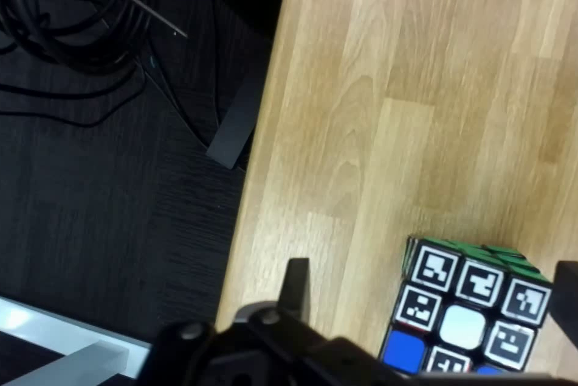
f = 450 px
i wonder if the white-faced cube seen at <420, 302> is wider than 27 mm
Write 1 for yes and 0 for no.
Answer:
0
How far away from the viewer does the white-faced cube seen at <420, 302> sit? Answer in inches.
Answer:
About 6.1 in.
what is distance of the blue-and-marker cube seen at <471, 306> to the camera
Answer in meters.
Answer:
About 0.152 m.
